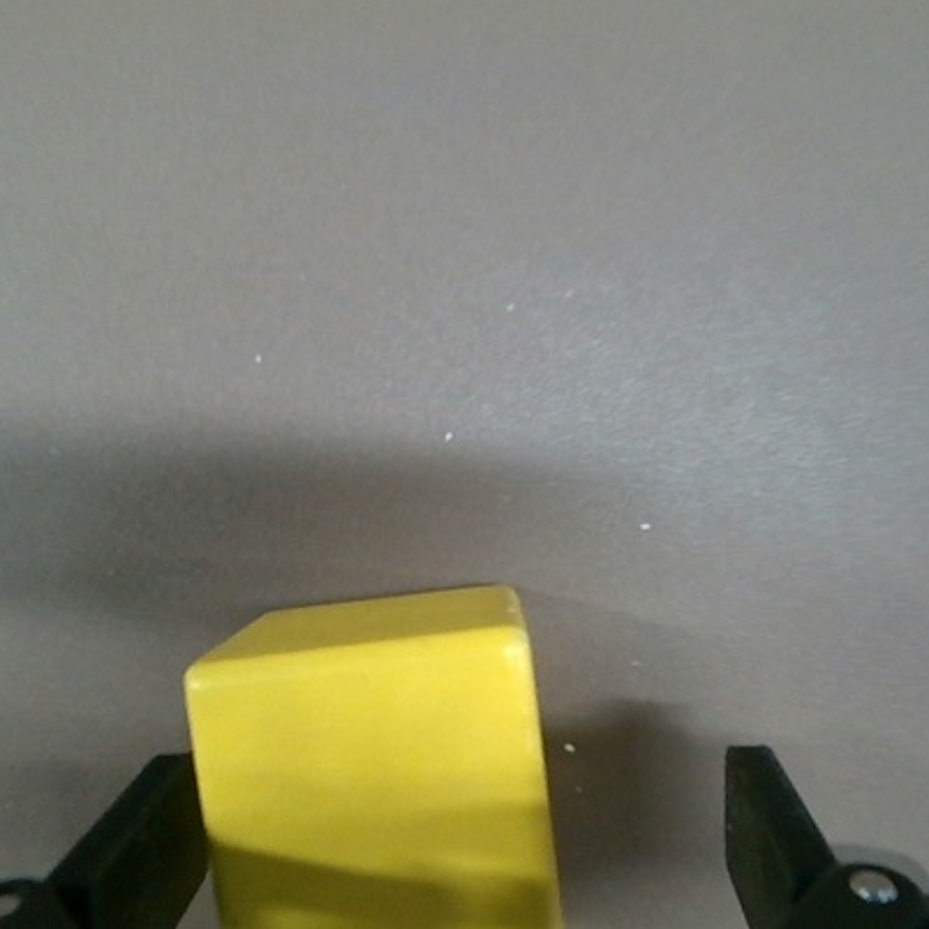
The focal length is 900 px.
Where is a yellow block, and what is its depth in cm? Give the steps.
Position in the image: (377, 823)
Edges: (202, 813), (546, 767)
Size in pixels = √((546 - 202)² + (813 - 767)²) = 347 px
Actual size ≈ 5.1 cm
Depth = focal length × actual size / size in pixels = 900 × 5.1 / 347 = 13.2 cm
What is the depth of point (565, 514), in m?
0.177
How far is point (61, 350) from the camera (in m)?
0.173
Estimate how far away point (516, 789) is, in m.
0.134
